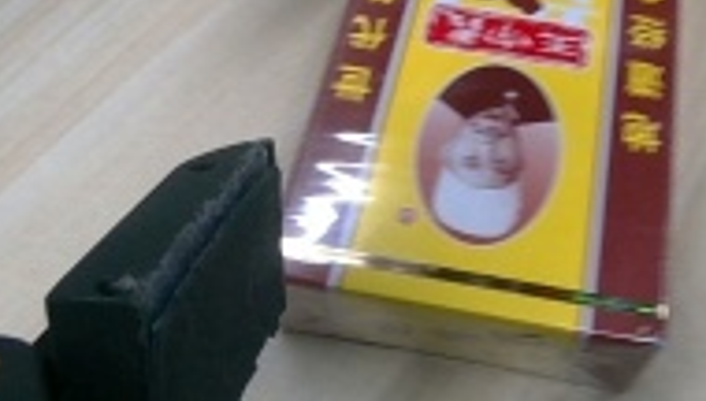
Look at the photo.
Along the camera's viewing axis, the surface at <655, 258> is 4.7 inches out.
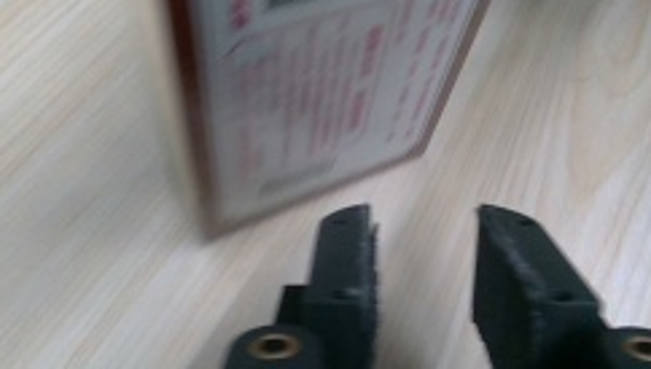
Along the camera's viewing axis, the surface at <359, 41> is 4.0 inches out.
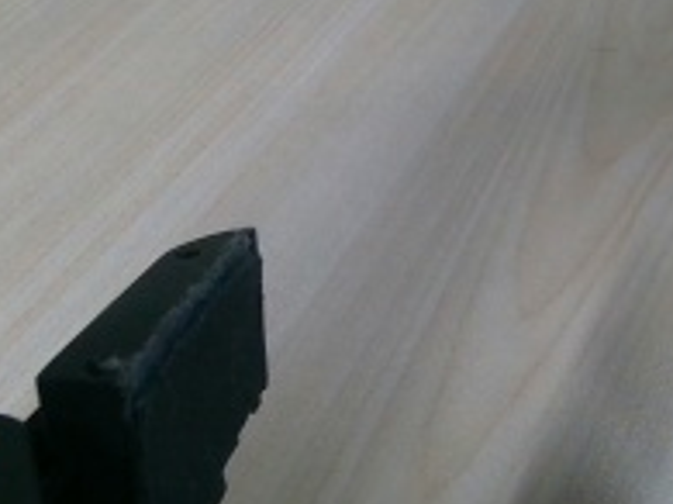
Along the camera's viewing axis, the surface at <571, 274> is 6.0 inches out.
